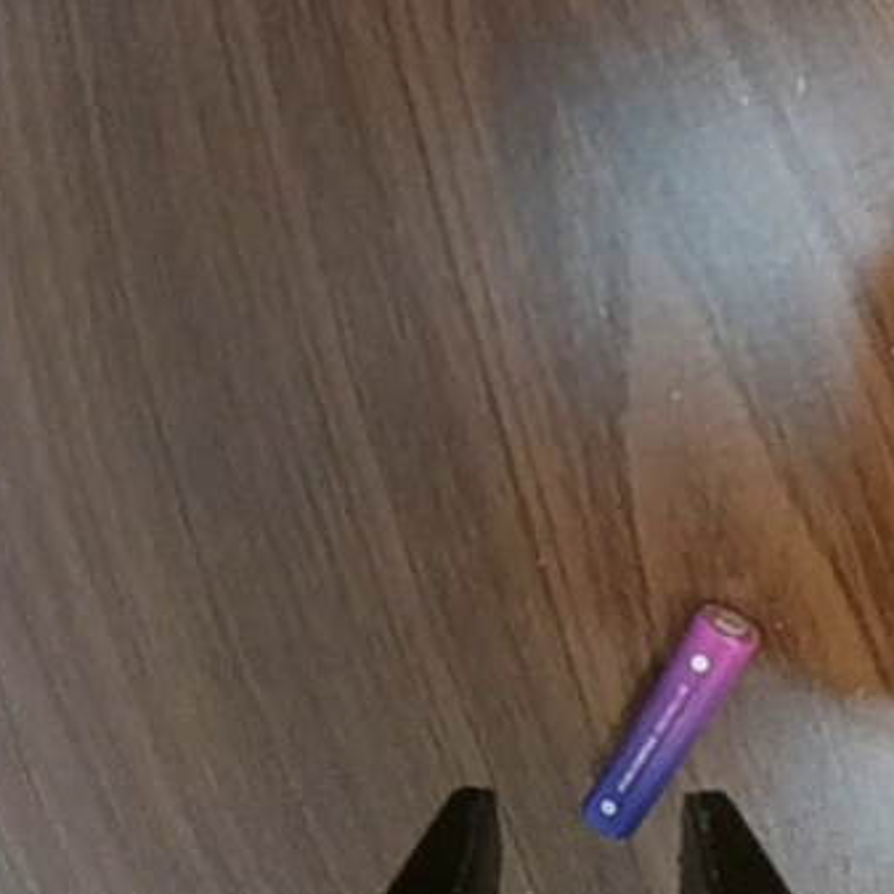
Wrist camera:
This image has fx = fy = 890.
* **range to the purple-blue battery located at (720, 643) from gripper tips:** 0.041 meters
